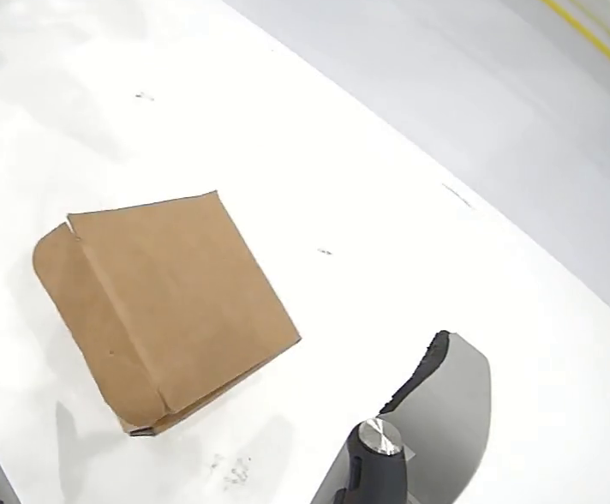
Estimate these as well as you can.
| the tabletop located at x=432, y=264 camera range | 36 centimeters |
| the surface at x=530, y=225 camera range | 163 centimeters |
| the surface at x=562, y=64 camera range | 218 centimeters |
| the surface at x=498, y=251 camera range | 40 centimeters |
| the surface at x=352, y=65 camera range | 154 centimeters |
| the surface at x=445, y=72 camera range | 175 centimeters |
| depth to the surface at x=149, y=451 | 20 centimeters |
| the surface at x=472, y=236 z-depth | 39 centimeters |
